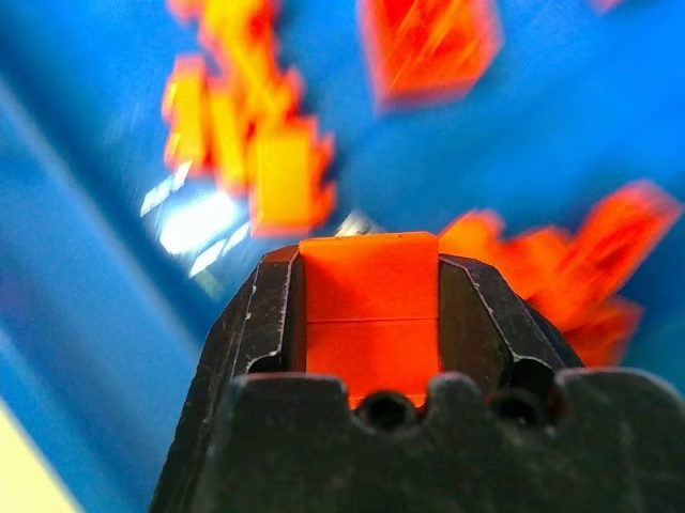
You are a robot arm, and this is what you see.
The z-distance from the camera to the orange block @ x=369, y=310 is 4.1 in.
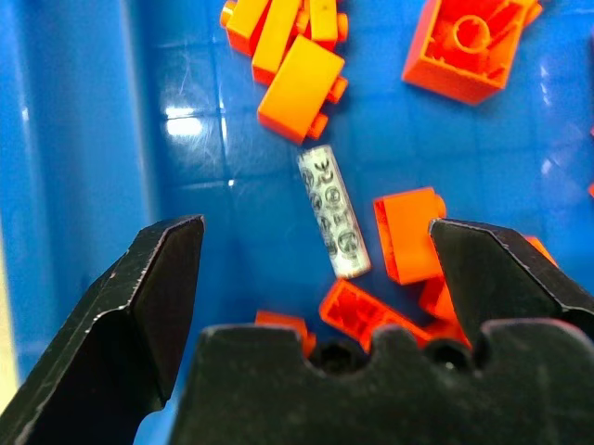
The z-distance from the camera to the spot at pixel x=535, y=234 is 5.6 in.
